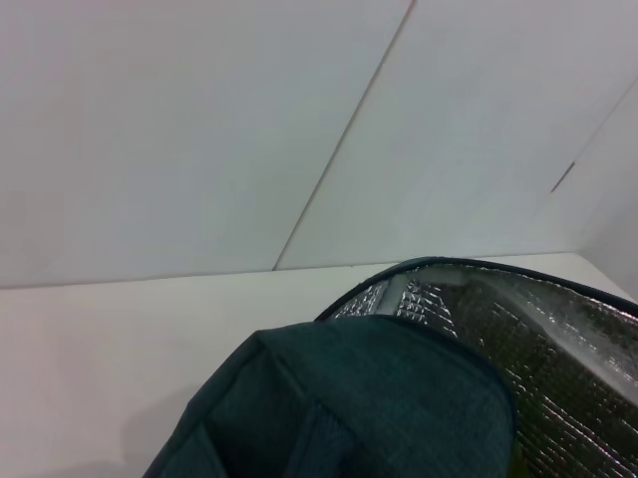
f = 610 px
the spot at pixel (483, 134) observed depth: 57.0cm
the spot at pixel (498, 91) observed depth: 53.4cm
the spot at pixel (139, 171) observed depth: 38.5cm
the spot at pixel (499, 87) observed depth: 53.2cm
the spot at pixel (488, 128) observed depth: 56.8cm
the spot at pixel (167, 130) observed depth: 37.5cm
